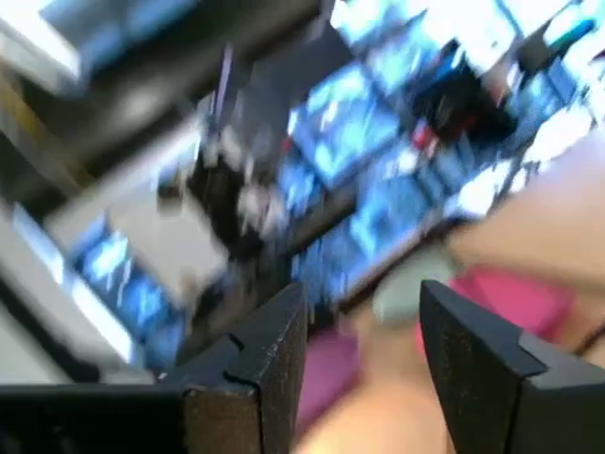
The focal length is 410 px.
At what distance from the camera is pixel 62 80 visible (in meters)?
2.952

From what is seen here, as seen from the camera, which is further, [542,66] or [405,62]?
[405,62]

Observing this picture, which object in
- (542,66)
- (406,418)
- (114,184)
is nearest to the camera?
(406,418)

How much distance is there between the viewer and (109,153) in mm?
3248

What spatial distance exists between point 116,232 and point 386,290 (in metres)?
3.029

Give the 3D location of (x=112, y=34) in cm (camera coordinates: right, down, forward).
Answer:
(-141.1, -143.5, 311.9)

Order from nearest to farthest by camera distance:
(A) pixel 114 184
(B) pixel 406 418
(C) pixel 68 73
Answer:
(B) pixel 406 418, (C) pixel 68 73, (A) pixel 114 184

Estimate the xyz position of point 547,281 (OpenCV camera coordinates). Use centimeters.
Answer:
(13.3, 3.0, 21.2)

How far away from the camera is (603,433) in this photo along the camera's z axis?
0.144 feet

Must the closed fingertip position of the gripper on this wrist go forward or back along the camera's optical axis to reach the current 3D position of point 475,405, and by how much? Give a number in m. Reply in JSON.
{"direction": "back", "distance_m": 0.036}

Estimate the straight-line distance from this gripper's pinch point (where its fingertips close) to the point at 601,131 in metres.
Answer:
0.335

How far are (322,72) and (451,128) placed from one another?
106.5 centimetres

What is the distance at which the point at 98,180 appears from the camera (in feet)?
10.711

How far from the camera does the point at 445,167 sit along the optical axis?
296.7 cm

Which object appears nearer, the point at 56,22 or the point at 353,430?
the point at 353,430

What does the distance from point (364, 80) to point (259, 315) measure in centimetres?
325.3

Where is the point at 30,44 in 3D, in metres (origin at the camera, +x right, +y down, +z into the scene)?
(-1.763, -1.185, 2.747)

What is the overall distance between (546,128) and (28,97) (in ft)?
12.535

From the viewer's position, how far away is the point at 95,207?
328.7cm

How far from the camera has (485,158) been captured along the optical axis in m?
2.918

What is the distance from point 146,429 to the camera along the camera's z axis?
0.036 m

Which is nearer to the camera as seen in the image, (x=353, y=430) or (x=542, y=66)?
(x=353, y=430)

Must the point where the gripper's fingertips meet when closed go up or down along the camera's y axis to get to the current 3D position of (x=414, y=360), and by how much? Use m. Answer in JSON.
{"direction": "down", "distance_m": 0.148}

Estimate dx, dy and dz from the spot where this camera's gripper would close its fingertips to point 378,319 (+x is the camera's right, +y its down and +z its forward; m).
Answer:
(0.110, 0.134, 0.560)

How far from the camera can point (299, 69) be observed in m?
3.138

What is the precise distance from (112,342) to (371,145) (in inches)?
100.35

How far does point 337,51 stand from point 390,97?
539mm
